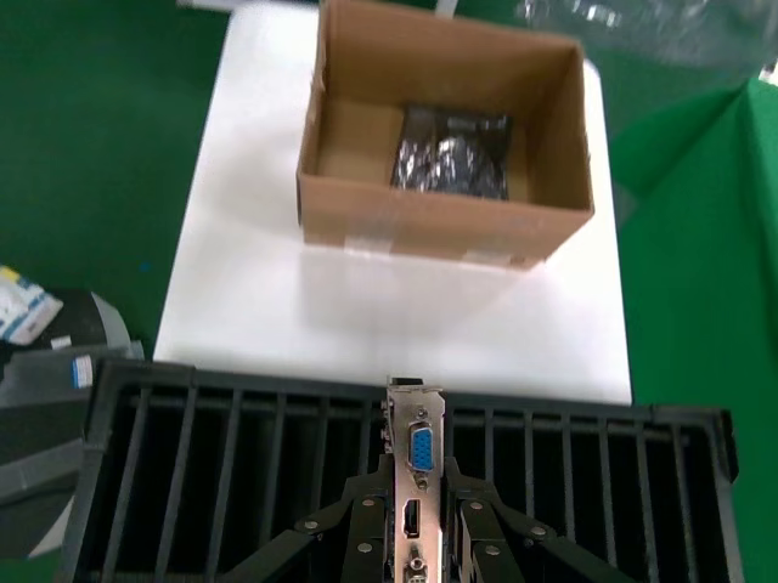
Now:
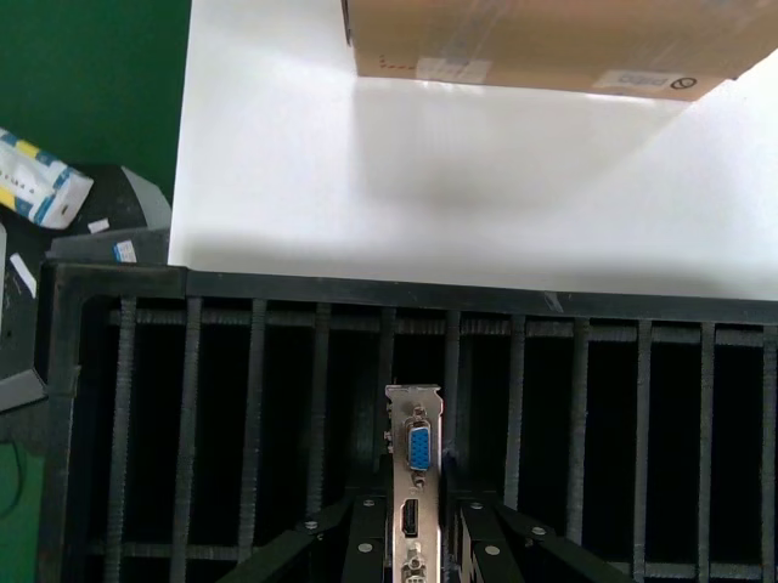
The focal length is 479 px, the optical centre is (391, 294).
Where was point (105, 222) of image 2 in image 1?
[67, 340]
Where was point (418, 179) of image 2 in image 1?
[344, 315]
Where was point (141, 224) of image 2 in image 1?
[102, 341]
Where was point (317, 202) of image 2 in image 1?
[271, 328]
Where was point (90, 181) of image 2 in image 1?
[60, 304]
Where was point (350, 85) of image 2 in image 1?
[299, 251]
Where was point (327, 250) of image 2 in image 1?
[276, 363]
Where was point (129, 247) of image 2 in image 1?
[87, 361]
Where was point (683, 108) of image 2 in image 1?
[521, 275]
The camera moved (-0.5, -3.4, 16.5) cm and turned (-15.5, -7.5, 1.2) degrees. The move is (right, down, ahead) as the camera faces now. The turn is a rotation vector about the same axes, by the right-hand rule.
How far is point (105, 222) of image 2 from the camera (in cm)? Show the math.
In image 1: (67, 340)
Lens distortion: small
Corrected for the turn = (67, 340) rotated by (15.5, 7.5, -1.2) degrees = (149, 216)
Shift in x = 149 − 105 = 44 px
Pixels from centre = 149 − 391 = -242 px
Depth = (focal length × move right − pixels from centre × move ahead) ÷ shift = (479 × (-0.5) − (-242) × 16.5) ÷ 44 = (-239.5 − (-3993)) ÷ 44 = 3753.5 ÷ 44 = 85.3 cm
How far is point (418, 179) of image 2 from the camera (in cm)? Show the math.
In image 1: (344, 315)
Lens distortion: small
Corrected for the turn = (344, 315) rotated by (15.5, 7.5, -1.2) degrees = (406, 184)
Shift in x = 406 − 418 = -12 px
Pixels from centre = 406 − 391 = 15 px
Depth = (focal length × move right − pixels from centre × move ahead) ÷ shift = (479 × (-0.5) − 15 × 16.5) ÷ (-12) = (-239.5 − 247.5) ÷ (-12) = -487 ÷ (-12) = 40.6 cm
